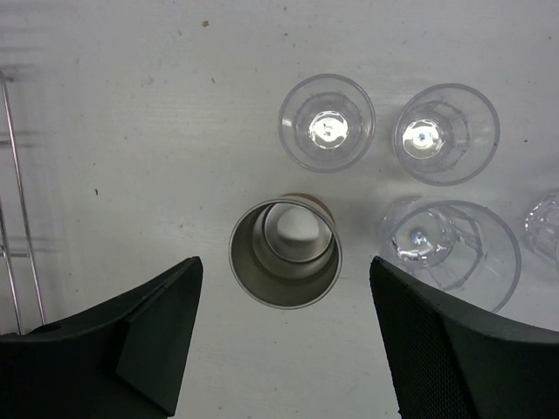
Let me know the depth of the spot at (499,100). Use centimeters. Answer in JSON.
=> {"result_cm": 27.0}
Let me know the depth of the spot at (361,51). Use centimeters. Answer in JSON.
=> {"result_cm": 27.9}
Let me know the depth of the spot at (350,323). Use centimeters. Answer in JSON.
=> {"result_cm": 32.0}
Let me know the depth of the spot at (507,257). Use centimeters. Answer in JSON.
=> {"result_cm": 28.9}
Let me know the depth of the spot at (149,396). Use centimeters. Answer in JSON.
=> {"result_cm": 9.4}
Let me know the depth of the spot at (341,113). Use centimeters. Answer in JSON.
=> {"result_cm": 28.8}
